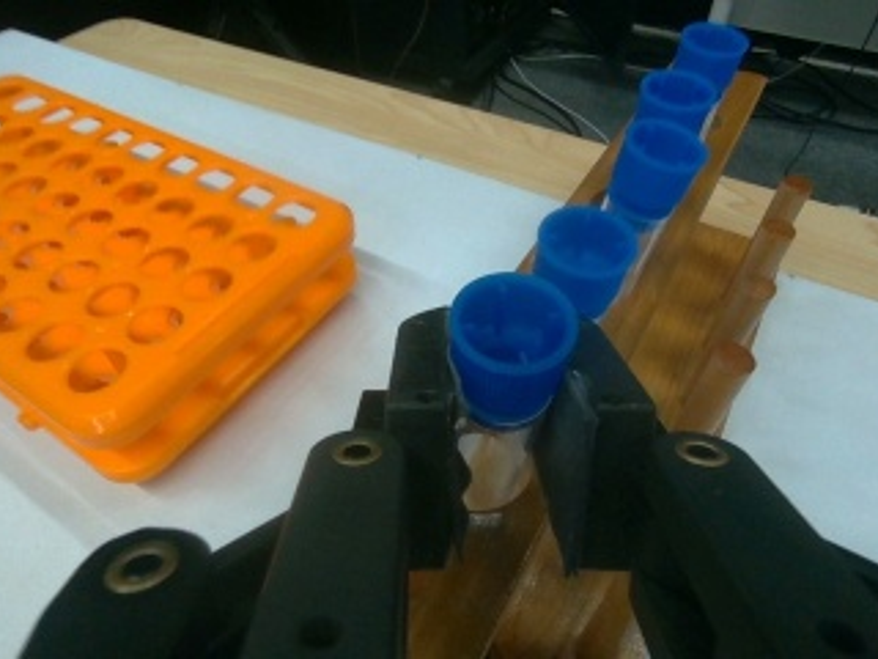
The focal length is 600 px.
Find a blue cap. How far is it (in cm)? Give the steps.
Position in the image: (511, 314)
Endpoints: (514, 273), (514, 424)
Size in the image = 424 − 273 = 151 px
Real size ≈ 2.1 cm
Distance = focal length × real size / size in the image = 600 × 2.1 / 151 = 8.3 cm
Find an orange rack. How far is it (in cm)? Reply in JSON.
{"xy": [119, 267], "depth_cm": 21.3}
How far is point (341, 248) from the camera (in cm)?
23.0
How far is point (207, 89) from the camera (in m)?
0.452
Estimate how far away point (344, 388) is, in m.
0.235
